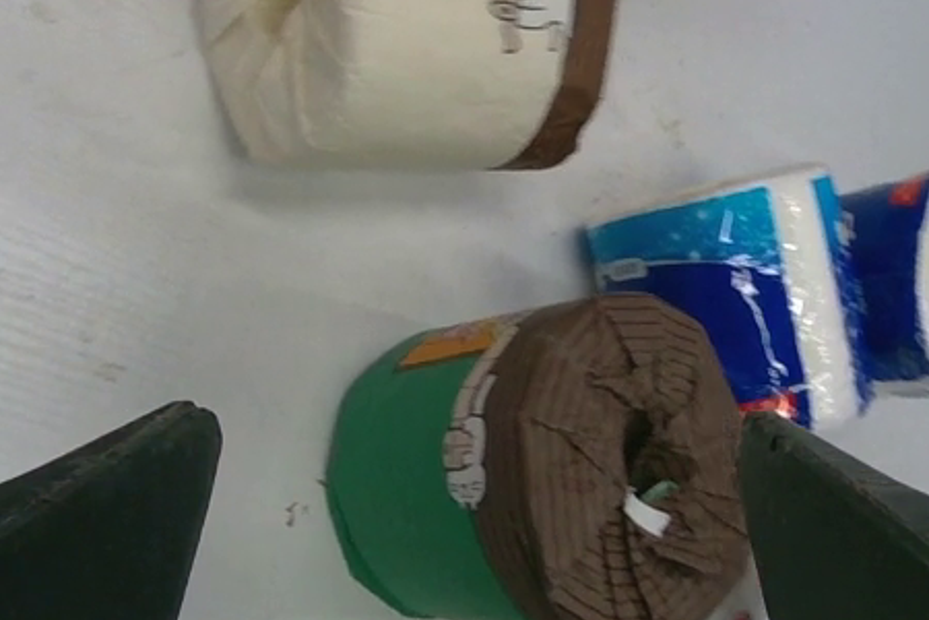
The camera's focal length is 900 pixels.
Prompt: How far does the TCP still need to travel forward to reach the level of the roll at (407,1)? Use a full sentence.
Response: The remaining forward travel before the fingers are even with the roll at (407,1) is 155 millimeters.

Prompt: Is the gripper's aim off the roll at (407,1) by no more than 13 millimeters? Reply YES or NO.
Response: NO.

